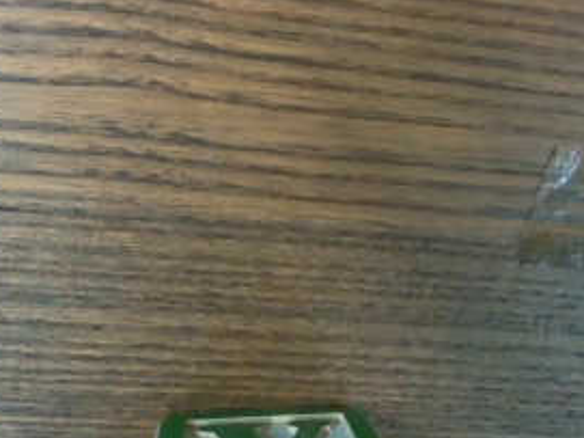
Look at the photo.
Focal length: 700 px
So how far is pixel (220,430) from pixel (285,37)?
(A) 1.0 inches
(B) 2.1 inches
(B)
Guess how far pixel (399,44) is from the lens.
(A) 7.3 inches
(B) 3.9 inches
(B)
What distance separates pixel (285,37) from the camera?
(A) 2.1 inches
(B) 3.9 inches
(B)
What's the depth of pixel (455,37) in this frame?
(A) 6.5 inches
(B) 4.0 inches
(B)
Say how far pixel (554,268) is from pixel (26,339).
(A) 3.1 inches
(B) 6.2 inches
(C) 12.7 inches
(A)
